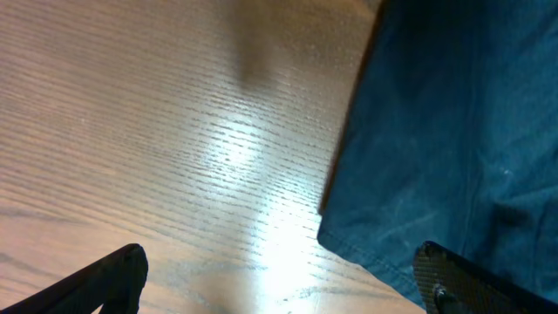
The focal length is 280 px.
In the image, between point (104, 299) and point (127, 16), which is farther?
point (127, 16)

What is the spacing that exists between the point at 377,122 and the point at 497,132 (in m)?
0.070

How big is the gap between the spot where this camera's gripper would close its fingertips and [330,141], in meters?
0.095

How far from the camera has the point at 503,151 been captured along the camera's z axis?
0.169 m

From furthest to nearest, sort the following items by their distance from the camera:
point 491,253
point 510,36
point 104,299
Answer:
point 491,253
point 510,36
point 104,299

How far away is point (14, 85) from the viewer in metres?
0.168

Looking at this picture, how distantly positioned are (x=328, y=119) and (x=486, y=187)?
112mm

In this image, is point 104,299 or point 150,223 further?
point 150,223

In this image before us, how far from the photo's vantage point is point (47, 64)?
162 millimetres

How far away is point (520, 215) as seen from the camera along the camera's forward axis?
0.604 feet

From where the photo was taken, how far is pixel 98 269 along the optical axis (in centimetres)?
7.3

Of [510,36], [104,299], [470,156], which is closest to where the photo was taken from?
[104,299]

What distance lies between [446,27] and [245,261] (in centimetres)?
19.8

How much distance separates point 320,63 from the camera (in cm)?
15.6

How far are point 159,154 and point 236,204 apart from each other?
0.197 ft

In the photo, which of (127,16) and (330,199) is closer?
(127,16)

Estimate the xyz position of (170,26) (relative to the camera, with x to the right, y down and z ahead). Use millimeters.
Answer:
(-60, -70, 151)

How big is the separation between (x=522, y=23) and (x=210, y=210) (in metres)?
0.209

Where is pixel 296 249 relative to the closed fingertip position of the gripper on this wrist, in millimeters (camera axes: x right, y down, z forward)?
(12, 34, 114)

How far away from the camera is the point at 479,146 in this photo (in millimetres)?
169

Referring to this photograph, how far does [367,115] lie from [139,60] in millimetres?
135

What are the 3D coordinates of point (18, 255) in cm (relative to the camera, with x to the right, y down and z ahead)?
(-20.9, 7.8, 22.3)

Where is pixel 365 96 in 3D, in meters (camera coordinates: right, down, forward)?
(0.048, -0.035, 0.162)

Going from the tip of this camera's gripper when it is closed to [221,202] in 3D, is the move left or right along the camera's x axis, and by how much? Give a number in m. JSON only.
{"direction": "left", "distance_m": 0.041}

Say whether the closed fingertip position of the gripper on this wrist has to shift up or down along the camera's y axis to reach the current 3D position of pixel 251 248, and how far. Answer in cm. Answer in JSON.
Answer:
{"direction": "down", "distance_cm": 3.4}

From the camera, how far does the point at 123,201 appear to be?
0.650ft

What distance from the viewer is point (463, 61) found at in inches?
5.96
